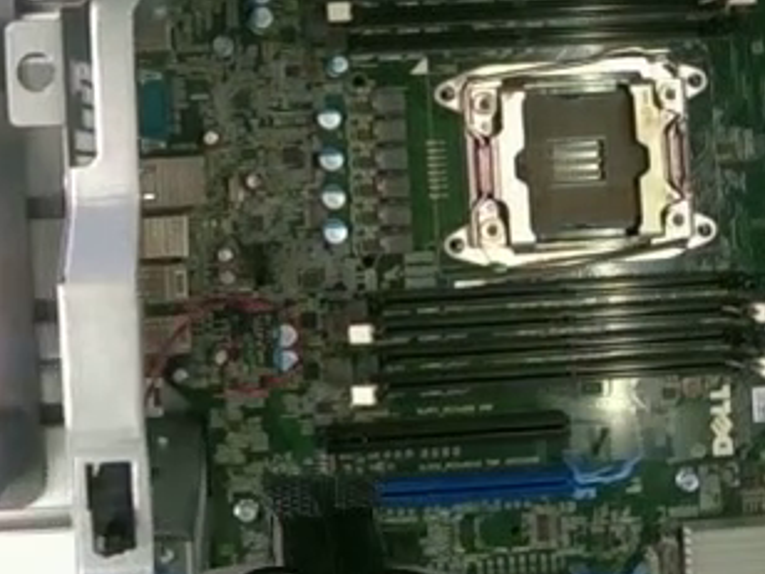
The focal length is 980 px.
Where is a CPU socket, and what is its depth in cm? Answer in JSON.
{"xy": [579, 170], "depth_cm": 36.2}
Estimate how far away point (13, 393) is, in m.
0.370
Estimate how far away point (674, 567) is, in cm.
36.2
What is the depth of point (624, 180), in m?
0.362
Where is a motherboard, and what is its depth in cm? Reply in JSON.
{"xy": [497, 187], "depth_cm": 35.7}
